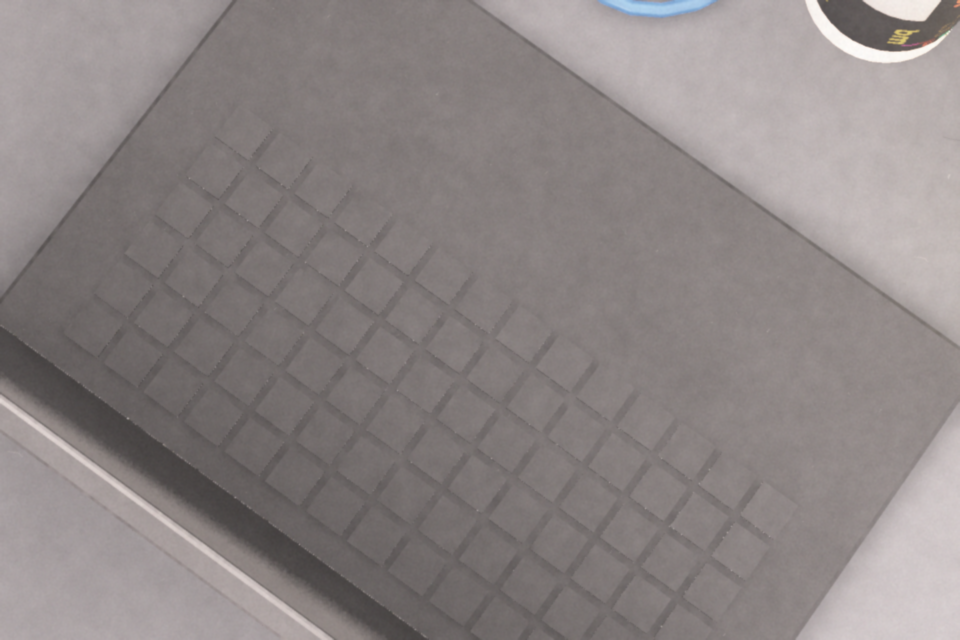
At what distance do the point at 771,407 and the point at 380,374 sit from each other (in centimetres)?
14.9

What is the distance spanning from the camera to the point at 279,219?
0.847 m

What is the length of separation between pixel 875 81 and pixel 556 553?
22.8 centimetres

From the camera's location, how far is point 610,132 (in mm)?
859

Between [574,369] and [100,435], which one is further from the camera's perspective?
[574,369]

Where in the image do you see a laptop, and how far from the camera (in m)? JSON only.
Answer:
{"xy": [457, 348], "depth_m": 0.841}

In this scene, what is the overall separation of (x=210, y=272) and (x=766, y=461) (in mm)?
223

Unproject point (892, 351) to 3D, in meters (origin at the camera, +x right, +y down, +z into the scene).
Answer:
(0.158, 0.012, 0.849)

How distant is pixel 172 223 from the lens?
845 millimetres

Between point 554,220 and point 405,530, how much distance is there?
5.20 inches

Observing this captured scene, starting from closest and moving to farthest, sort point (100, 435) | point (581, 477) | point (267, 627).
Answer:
point (267, 627)
point (100, 435)
point (581, 477)

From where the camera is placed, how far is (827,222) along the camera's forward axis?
34.19 inches

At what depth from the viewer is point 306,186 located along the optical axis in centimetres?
84.9

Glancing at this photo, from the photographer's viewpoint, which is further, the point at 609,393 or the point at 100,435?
the point at 609,393

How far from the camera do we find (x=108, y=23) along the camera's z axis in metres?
0.870

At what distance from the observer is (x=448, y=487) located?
83.3cm

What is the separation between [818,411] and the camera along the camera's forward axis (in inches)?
33.23

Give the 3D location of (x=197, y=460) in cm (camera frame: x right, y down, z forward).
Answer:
(-10.6, 5.3, 83.2)
